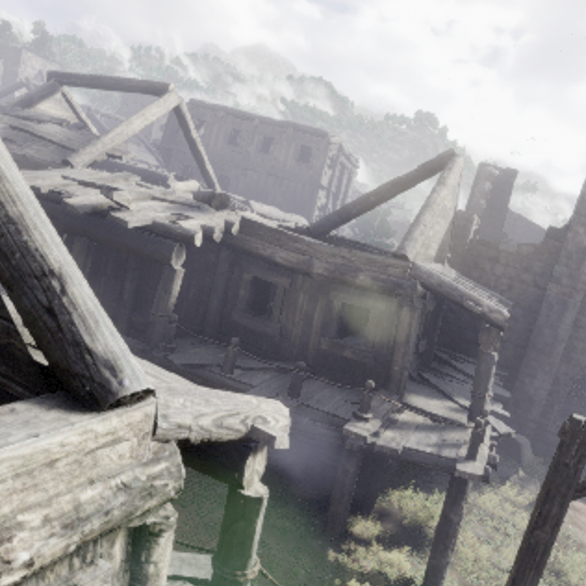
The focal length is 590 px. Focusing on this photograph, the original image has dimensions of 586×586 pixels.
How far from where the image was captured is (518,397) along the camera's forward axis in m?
22.4

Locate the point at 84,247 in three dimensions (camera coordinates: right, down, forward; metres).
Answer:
(-4.51, -0.90, 13.68)

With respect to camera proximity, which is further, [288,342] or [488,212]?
[488,212]

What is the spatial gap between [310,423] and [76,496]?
866 centimetres

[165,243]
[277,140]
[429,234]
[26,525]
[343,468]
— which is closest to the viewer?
[26,525]

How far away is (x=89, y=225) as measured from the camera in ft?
44.4

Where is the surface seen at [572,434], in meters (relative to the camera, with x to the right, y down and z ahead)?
(3.06, 1.55, 6.10)

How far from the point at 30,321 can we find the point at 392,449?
328 inches

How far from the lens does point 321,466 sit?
14118mm

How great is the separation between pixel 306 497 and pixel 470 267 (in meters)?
13.5

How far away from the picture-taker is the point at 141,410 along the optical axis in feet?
12.1

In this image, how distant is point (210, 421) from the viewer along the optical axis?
444 cm

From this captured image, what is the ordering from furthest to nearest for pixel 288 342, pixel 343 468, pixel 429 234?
1. pixel 429 234
2. pixel 288 342
3. pixel 343 468

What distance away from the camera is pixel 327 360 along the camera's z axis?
14.1 metres

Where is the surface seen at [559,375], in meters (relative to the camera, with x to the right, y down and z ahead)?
(10.45, 3.26, 22.22)

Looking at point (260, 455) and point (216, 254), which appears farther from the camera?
point (216, 254)

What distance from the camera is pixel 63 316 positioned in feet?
11.8

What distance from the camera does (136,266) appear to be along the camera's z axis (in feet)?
51.4

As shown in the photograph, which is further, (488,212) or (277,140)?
(277,140)

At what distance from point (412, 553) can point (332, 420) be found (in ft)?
12.7

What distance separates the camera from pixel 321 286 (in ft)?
46.5

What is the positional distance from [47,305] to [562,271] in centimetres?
2171

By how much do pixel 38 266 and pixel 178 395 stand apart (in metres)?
1.21
